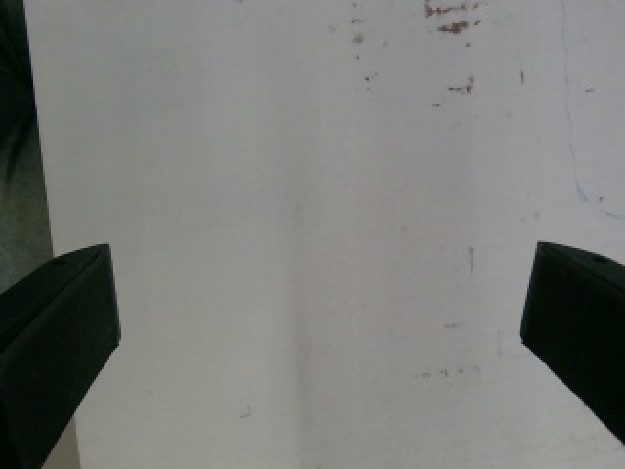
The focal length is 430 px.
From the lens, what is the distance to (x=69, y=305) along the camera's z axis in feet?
0.233

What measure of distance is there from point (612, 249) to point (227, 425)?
24.3 centimetres

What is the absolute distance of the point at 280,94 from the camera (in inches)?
9.28

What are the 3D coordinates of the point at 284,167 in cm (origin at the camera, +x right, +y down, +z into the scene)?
(-1.6, -3.8, 23.8)

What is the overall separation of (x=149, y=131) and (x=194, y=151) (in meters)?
0.027

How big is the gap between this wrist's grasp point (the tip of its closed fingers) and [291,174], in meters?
0.132

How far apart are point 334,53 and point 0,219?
0.276 m

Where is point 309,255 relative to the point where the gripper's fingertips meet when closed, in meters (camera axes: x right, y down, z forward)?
(-0.002, 0.005, 0.128)

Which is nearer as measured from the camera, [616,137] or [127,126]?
[127,126]

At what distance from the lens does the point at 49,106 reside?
0.225 metres

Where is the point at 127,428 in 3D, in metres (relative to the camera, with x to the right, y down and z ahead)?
(-0.107, 0.112, 0.236)

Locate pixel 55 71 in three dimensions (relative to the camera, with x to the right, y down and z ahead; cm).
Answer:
(-14.3, -9.1, 22.4)

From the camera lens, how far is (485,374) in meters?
0.252

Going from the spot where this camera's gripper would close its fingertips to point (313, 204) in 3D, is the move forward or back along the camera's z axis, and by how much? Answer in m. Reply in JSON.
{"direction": "forward", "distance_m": 0.127}

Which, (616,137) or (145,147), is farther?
(616,137)

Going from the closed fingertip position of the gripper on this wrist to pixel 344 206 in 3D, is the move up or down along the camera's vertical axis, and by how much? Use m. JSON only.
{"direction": "up", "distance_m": 0.022}

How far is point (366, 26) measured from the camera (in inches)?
9.38

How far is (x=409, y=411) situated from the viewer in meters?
0.249

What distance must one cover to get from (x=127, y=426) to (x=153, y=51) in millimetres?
214

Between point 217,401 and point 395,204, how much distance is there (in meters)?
0.152

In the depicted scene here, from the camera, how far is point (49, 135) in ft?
0.740

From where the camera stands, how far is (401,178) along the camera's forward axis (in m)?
0.243

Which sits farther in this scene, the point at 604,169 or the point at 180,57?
the point at 604,169

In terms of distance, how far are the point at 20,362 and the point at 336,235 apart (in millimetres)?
193

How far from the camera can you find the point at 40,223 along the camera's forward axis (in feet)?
1.022
